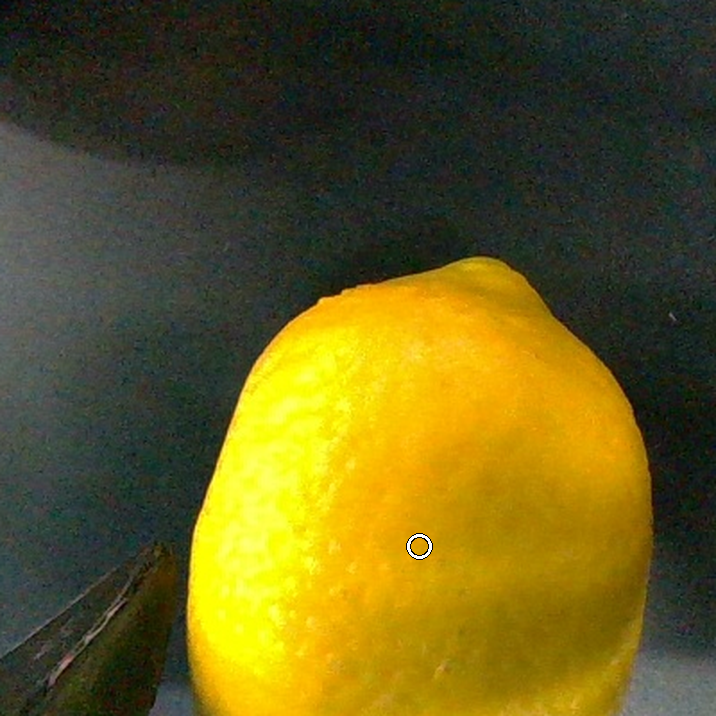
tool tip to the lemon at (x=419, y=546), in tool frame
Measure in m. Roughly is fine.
0.01 m left; 0.02 m up; 0.02 m back.
